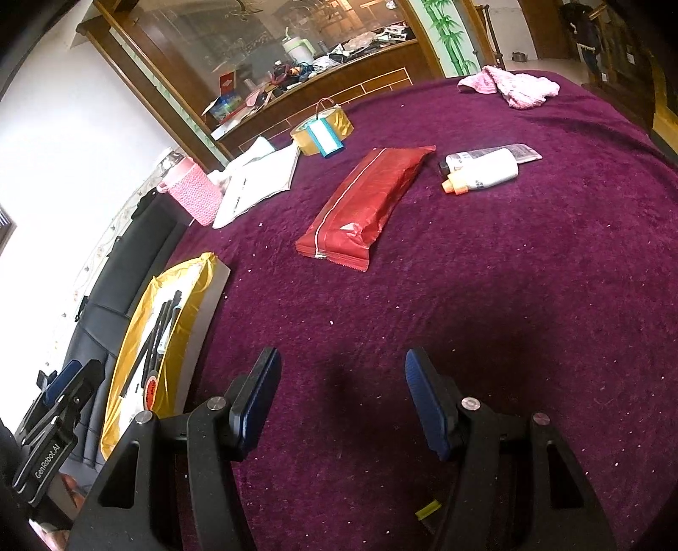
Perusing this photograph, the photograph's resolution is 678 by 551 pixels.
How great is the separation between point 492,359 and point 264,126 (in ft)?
4.541

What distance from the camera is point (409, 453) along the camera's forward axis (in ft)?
0.378

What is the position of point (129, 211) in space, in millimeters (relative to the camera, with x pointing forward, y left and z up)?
(1164, 1299, 463)

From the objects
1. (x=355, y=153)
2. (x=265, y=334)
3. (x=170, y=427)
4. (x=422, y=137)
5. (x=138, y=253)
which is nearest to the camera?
(x=170, y=427)

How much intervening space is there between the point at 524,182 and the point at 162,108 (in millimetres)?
1894

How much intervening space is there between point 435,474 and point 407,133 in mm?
381

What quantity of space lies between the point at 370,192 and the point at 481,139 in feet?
0.526

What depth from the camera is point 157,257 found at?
1.117m

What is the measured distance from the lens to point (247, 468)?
150 mm

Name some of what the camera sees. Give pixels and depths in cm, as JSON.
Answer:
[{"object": "purple cloth", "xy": [466, 318], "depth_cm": 14.4}]

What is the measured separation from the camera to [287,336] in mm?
206

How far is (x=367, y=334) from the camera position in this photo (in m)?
0.172

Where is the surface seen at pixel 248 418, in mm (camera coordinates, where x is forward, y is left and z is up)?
(73, 30, -43)

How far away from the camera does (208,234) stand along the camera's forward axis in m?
0.449

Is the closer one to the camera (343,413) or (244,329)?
(343,413)

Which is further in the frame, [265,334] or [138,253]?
[138,253]

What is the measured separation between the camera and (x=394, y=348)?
157mm

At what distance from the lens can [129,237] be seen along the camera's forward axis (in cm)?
103.7
